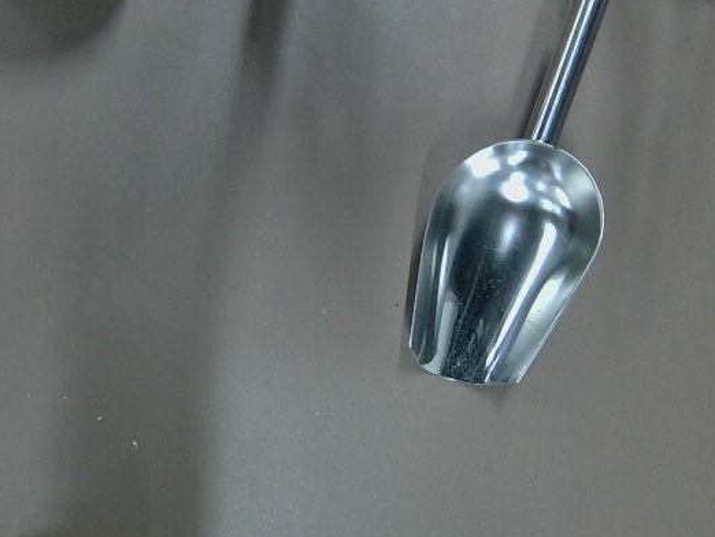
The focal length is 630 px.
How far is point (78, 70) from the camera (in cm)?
39.3
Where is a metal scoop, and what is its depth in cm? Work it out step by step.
Position in the image: (512, 236)
Edge pixels: (474, 154), (603, 218)
Apparent span = sqrt((603 - 474)^2 + (218 - 154)^2) = 144 px
Real span: about 8.0 cm
Distance from the camera = focal length * real span / apparent span = 630 * 8.0 / 144 = 35.0 cm
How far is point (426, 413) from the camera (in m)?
0.390
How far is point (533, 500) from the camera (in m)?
0.389
